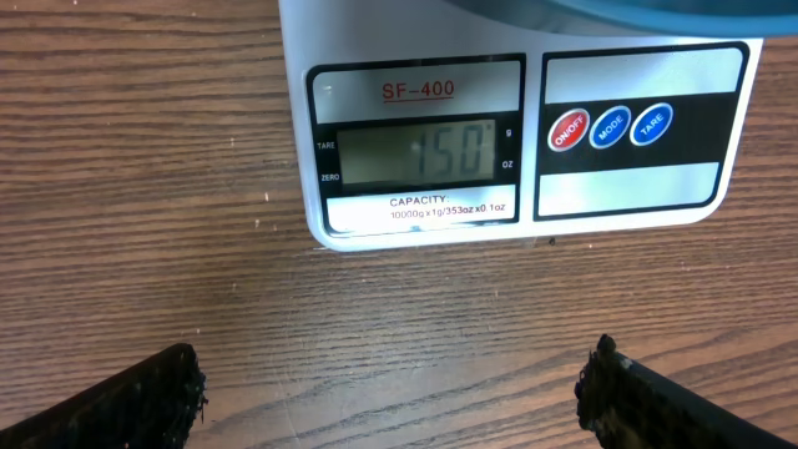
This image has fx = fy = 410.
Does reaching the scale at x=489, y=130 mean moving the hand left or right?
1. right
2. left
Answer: 1
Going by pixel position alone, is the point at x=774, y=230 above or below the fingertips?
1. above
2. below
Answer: 1
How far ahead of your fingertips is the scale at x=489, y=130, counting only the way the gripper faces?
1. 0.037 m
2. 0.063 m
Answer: 2
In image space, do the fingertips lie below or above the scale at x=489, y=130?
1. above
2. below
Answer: 2
